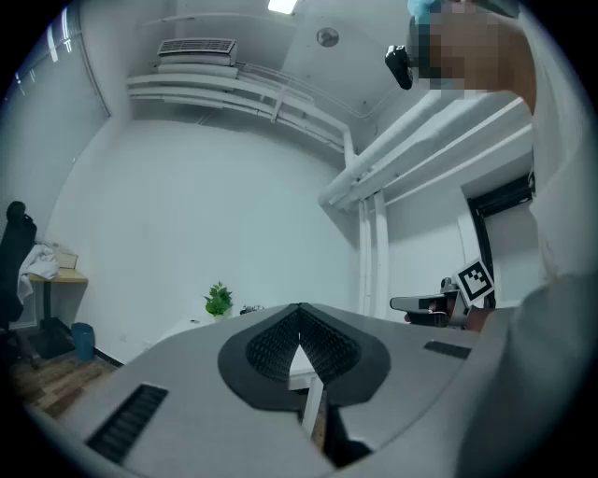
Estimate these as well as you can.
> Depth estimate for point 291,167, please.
Looks like 149.6 centimeters.
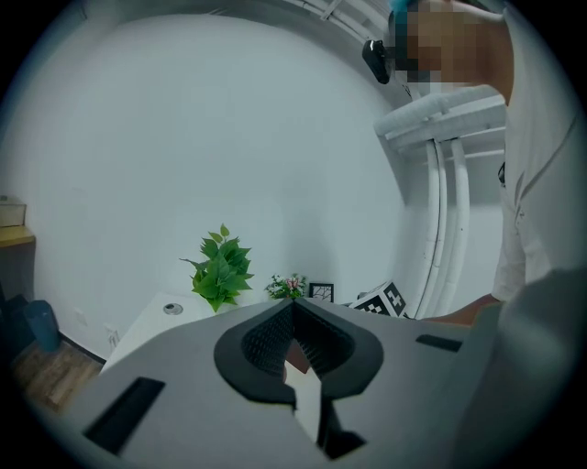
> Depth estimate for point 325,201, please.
Looks like 67.2 centimeters.
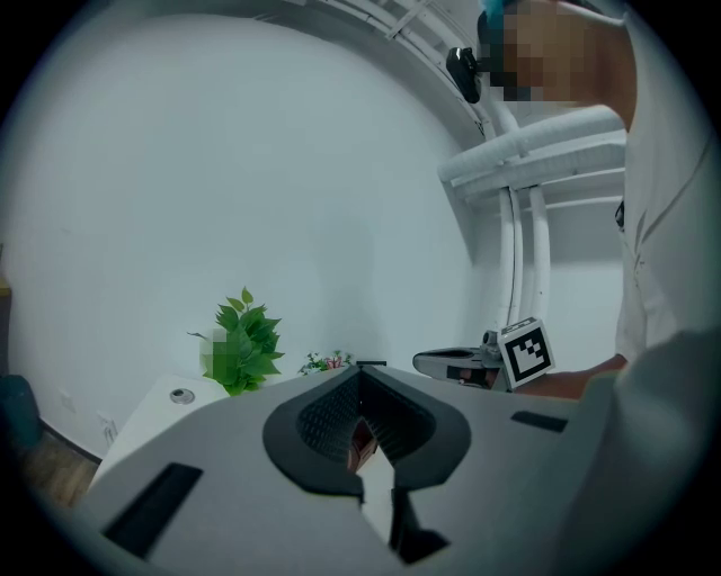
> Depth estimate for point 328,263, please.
Looks like 58.3 centimeters.
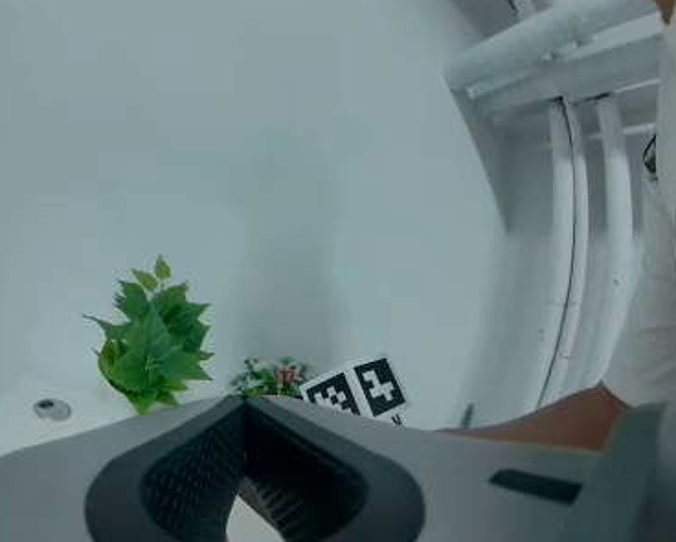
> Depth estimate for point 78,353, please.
Looks like 37.4 centimeters.
